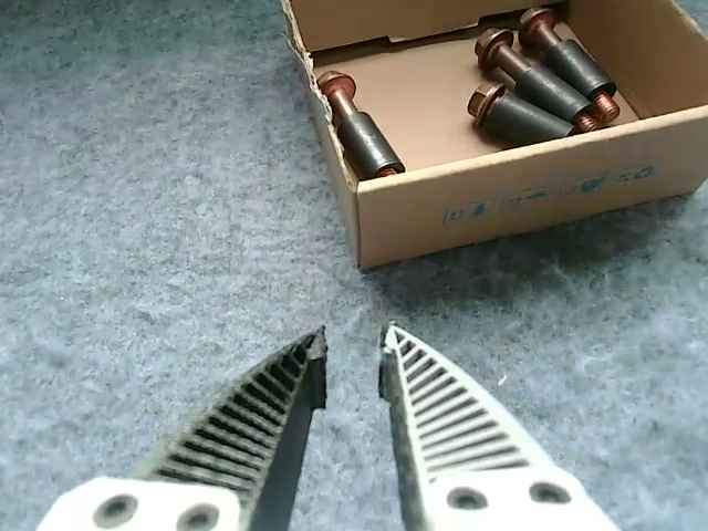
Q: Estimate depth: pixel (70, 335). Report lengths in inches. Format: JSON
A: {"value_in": 7.7}
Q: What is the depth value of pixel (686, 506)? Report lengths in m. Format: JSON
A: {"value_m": 0.156}
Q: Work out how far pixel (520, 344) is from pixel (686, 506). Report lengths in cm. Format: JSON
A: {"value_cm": 7.0}
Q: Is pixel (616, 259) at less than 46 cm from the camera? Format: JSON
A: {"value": true}
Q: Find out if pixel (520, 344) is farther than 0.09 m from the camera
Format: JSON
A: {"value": true}
